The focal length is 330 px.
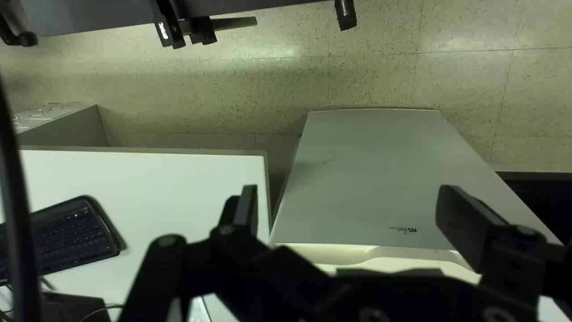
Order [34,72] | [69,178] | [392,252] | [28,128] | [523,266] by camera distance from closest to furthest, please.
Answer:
[523,266] < [392,252] < [69,178] < [28,128] < [34,72]

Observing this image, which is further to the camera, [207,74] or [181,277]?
[207,74]

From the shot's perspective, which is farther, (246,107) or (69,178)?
(246,107)

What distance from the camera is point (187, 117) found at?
4.648 ft

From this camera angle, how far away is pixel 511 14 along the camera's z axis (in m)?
1.026

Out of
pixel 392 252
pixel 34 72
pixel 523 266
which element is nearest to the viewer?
pixel 523 266

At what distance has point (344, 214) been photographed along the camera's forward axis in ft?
2.005

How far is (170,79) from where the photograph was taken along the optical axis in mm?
1357

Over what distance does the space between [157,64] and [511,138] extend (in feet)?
4.537

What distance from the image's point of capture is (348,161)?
0.828m

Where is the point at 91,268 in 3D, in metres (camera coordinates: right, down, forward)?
(-0.500, 0.270, 0.837)

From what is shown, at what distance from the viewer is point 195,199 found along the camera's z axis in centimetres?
68.9

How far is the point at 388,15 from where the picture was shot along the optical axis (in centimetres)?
108.9

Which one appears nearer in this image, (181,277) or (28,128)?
(181,277)

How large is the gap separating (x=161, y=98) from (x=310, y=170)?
90.3 centimetres

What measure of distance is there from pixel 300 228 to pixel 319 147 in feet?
1.264

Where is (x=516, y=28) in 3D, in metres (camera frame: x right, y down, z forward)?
(0.726, -0.425, 1.040)

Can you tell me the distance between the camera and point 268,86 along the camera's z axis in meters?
1.280

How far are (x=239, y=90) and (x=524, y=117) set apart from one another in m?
1.043

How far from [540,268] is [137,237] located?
0.806 metres

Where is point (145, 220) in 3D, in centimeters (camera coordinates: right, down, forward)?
(-31.8, 13.1, 73.9)

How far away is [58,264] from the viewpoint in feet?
2.743

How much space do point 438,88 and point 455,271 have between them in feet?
2.774
